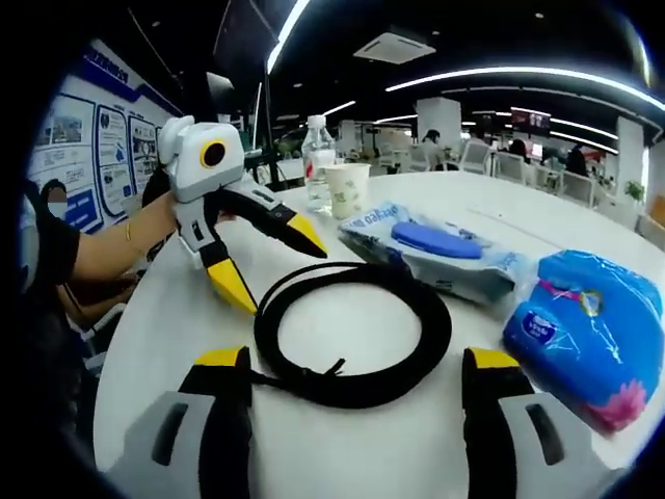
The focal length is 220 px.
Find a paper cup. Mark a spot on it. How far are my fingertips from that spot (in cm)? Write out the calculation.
Where the fingertips would meet: pixel (371, 343), depth ≈ 12.8 cm
Paper cup: pixel (347, 179), depth ≈ 30.6 cm
Ahead = object depth - fingertip depth = 30.6 - 12.8 = 17.8 cm
Right of the fingertips ≈ -1.9 cm
Down from the fingertips ≈ -16.3 cm
Straight-line distance = √(ahead² + right² + down²) = √(17.8² + (-1.9)² + (-16.3)²) = 24.2 cm
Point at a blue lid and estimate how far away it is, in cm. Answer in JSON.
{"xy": [430, 239], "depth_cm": 21.7}
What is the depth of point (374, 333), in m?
0.142
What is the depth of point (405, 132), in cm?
445.0
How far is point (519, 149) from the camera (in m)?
1.707
